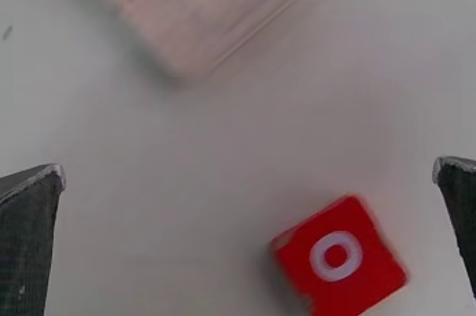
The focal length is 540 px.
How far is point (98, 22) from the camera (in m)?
0.173
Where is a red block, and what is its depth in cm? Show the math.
Position in the image: (336, 258)
Opposite edges: (310, 217), (367, 308)
Apparent size = √((367 − 310)² + (308 − 217)²) = 107 px
Actual size ≈ 3.0 cm
Distance from the camera = focal length × actual size / apparent size = 540 × 3.0 / 107 = 15.1 cm
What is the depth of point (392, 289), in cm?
15.2
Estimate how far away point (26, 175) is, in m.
0.093
